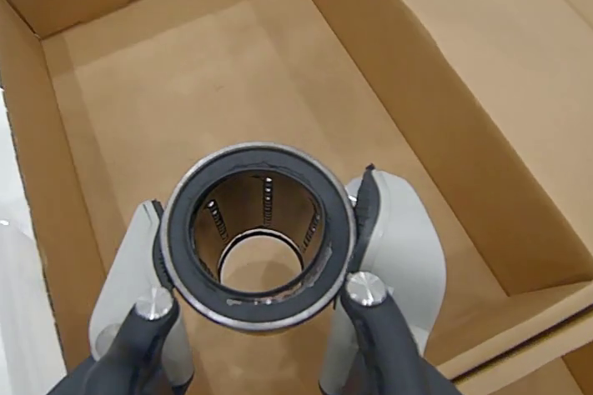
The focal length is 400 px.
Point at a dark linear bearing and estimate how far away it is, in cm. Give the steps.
Pixel: (281, 177)
Opposite edges: (164, 210), (348, 262)
Span in the image = sqrt((348 - 164)**2 + (262 - 210)**2) = 191 px
Real span ~ 5.1 cm
Depth = focal length * real span / span in the image = 400 * 5.1 / 191 = 10.7 cm
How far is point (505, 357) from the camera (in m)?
0.143
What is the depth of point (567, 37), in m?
0.255
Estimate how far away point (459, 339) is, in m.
0.172
